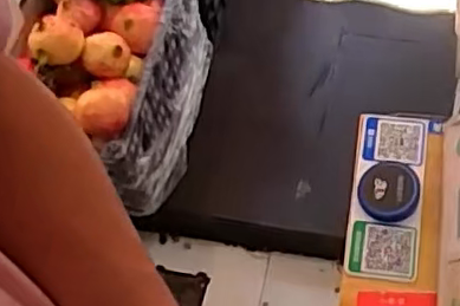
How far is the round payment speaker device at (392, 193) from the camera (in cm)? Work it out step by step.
Opposite edges: (356, 193), (420, 193)
Real size ~ 8.3 cm
Apparent size = 420 - 356 = 64 px
Focal length ~ 720 px
Distance from the camera = focal length * real size / apparent size = 720 * 8.3 / 64 = 93.4 cm
